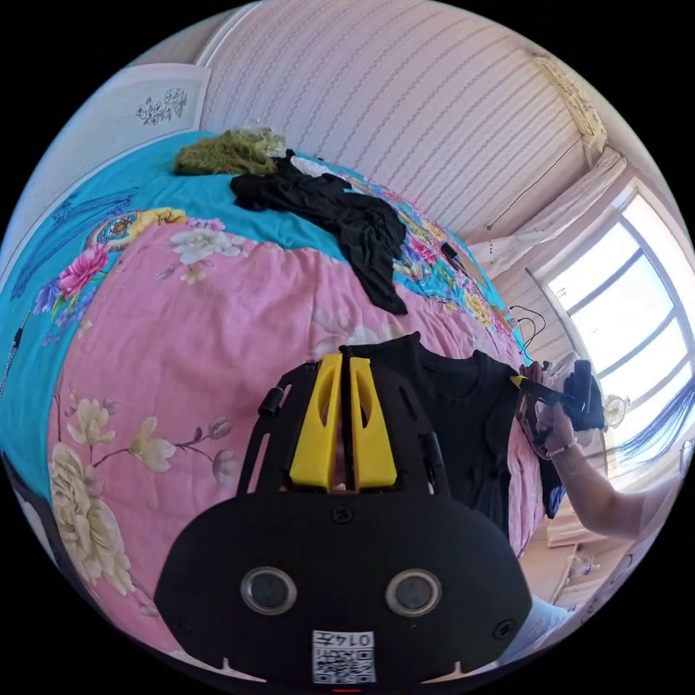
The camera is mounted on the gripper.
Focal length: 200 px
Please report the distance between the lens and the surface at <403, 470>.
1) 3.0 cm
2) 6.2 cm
2

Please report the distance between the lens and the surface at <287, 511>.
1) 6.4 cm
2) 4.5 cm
2

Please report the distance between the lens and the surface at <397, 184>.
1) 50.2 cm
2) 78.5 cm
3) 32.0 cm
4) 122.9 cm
4

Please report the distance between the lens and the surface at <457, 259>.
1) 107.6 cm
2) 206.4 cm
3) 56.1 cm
1

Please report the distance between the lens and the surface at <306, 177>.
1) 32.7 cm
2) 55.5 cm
2

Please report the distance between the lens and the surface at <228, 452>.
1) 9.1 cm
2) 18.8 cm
2

